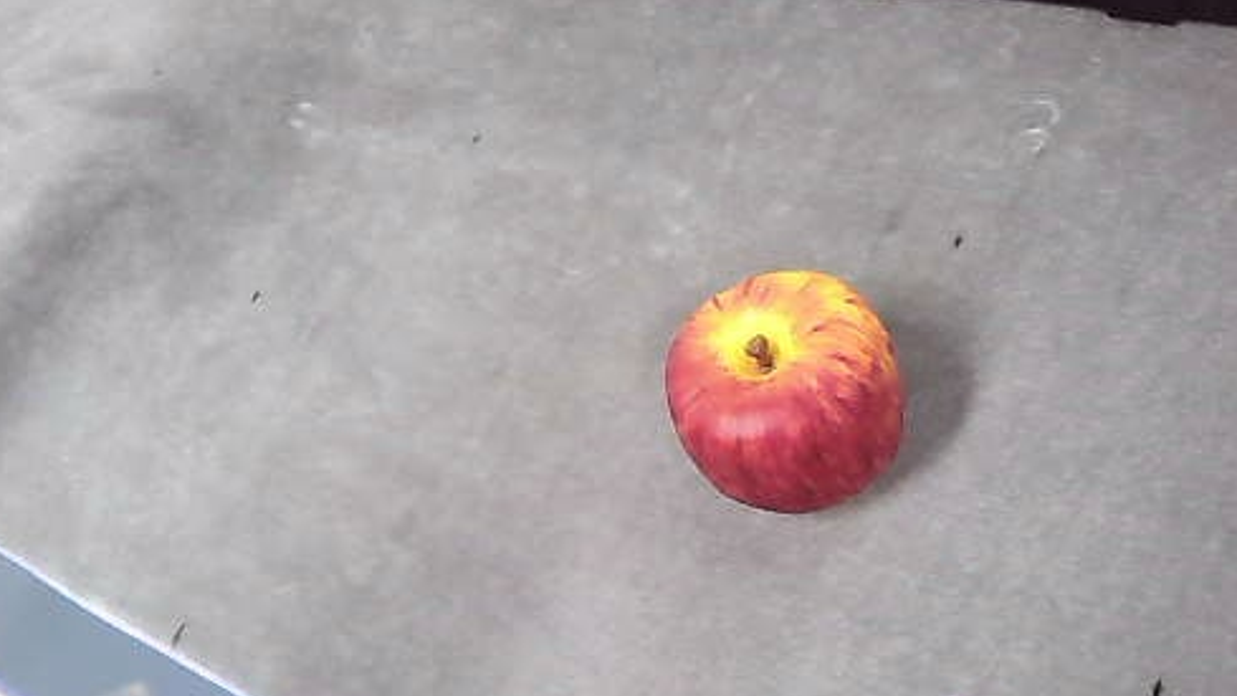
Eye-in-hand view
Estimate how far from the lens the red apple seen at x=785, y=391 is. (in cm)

33.1 cm

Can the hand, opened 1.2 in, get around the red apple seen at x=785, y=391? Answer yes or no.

no

